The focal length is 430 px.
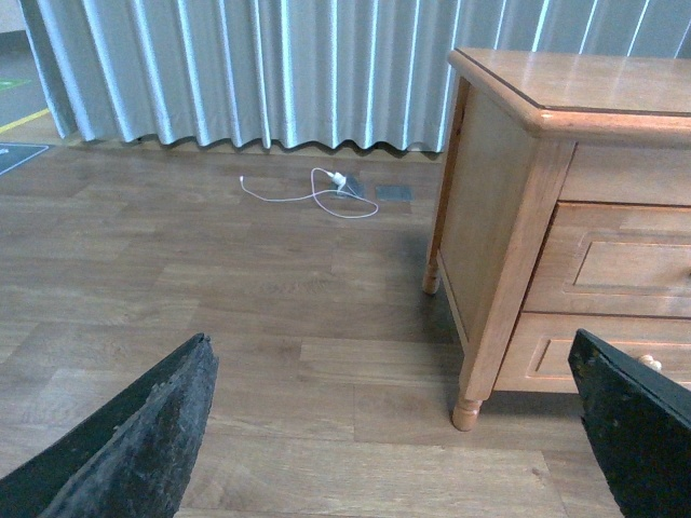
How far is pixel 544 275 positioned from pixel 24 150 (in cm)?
192.9

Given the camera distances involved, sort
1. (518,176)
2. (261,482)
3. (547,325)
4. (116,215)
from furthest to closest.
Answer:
(116,215), (261,482), (547,325), (518,176)

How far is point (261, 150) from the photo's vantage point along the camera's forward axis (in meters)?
1.74

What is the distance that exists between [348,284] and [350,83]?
0.92 metres

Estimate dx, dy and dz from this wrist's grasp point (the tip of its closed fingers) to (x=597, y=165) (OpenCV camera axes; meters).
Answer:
(0.237, -0.116, 0.317)

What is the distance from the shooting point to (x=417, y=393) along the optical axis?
757 mm

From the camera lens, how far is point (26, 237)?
113.8 centimetres

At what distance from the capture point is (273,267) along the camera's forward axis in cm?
106.8

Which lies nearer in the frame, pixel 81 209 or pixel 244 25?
pixel 81 209

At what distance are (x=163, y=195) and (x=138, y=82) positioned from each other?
54.1cm

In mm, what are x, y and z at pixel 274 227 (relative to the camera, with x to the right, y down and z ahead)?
(-200, -108, 1230)

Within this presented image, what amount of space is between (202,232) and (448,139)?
2.397ft

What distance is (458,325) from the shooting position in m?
0.72

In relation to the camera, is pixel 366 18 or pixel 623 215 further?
pixel 366 18

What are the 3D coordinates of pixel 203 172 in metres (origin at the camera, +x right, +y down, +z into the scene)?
(-0.506, -0.332, 1.536)

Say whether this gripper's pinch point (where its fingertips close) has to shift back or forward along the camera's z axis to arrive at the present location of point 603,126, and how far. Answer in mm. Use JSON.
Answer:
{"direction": "forward", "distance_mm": 283}

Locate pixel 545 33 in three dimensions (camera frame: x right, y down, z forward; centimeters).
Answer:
(66.3, -76.3, 140.9)

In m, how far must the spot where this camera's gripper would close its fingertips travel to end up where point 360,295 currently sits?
0.89

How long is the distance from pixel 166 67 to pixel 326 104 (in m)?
0.59

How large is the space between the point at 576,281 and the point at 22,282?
3.691 feet

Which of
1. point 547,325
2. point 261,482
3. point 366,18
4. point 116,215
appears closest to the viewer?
point 547,325

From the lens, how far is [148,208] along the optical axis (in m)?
1.29

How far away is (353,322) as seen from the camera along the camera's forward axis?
0.91m

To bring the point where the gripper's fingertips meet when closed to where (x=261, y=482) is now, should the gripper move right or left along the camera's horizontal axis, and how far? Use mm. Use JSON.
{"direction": "left", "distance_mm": 130}

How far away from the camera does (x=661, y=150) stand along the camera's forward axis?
0.41m

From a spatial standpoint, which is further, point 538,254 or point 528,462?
point 528,462

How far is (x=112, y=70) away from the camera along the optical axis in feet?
5.10
